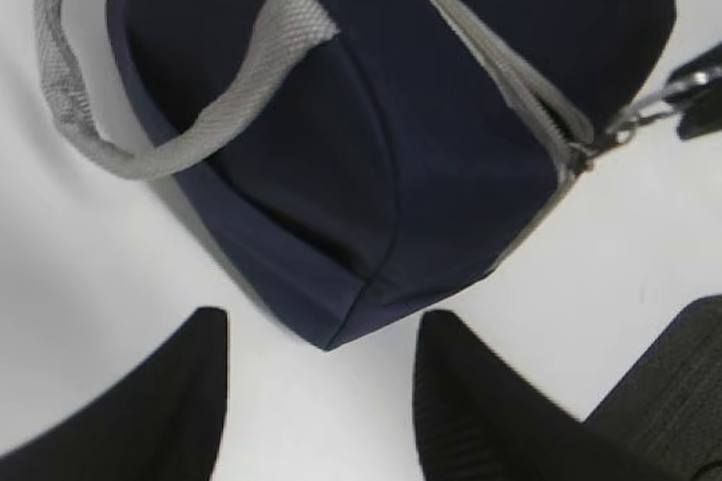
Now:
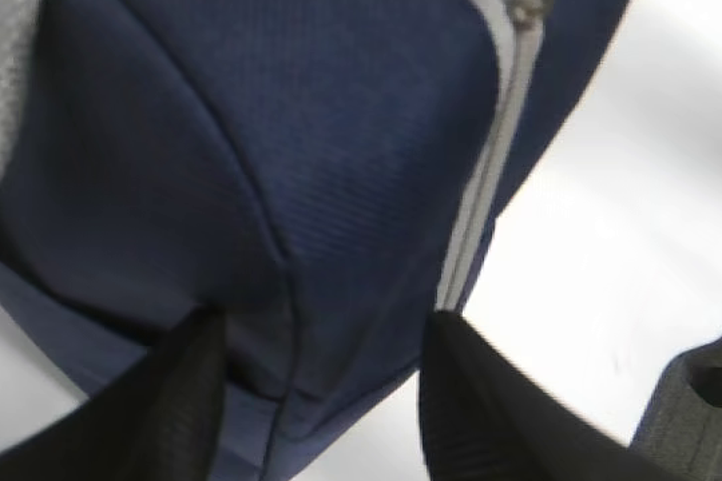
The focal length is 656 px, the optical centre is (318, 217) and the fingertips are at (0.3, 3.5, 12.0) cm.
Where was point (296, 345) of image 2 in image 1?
[387, 255]
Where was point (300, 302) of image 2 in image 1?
[398, 236]
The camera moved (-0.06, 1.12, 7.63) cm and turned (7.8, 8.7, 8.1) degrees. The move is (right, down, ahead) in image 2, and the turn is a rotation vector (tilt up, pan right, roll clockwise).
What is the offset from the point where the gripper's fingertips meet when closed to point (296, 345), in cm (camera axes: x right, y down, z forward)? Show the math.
Match in image 1: (387, 255)
Lens distortion: small, but the shift is too small to rely on once the turn is undone
Estimated depth ≈ 11.2 cm
Right of the camera = (x - centre x) × depth / focal length = (296 - 318) × 11.2 / 656 = -0.4 cm
Down from the camera = (y - centre y) × depth / focal length = (345 - 217) × 11.2 / 656 = 2.2 cm
From the fingertips = (right, down, depth) - fingertips = (-0.4, 2.2, 11.2) - (0.3, 3.5, 12.0) = (-0.7, -1.3, -0.8) cm
Between the fingers? maybe
